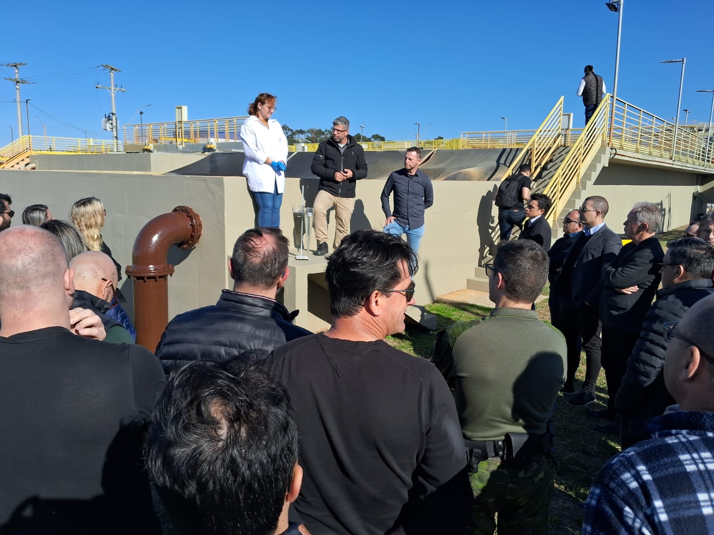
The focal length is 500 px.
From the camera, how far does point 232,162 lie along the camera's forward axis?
1185 cm

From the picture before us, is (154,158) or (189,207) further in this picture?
(154,158)

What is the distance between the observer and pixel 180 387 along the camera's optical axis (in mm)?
1050

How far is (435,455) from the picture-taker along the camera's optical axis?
1.57 m

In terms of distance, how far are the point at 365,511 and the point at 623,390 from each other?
219cm

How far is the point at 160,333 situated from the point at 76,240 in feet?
6.64

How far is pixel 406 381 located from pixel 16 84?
5064 centimetres

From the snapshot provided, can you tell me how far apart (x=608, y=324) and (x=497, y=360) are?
8.33 feet

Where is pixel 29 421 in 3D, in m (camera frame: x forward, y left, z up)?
(1.51, 0.98, -0.46)

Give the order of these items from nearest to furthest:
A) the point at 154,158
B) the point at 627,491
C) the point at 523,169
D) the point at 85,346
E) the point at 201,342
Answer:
the point at 627,491 < the point at 85,346 < the point at 201,342 < the point at 523,169 < the point at 154,158

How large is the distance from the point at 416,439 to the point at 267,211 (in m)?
4.65

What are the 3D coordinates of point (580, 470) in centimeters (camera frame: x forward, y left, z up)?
(385, -170, -155)

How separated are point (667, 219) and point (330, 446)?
2312 cm

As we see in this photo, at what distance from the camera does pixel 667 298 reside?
3.06m

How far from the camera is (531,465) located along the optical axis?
2.21m

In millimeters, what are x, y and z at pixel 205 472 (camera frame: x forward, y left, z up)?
(964, 290, -393)

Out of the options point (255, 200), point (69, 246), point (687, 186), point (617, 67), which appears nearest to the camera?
point (69, 246)

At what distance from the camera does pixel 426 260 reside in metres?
8.52

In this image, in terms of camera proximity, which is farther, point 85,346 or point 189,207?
point 189,207

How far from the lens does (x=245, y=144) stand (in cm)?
560

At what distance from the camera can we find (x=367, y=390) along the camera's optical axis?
5.01 ft

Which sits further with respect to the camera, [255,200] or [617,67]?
[617,67]

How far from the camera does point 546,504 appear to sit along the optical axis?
2.31m
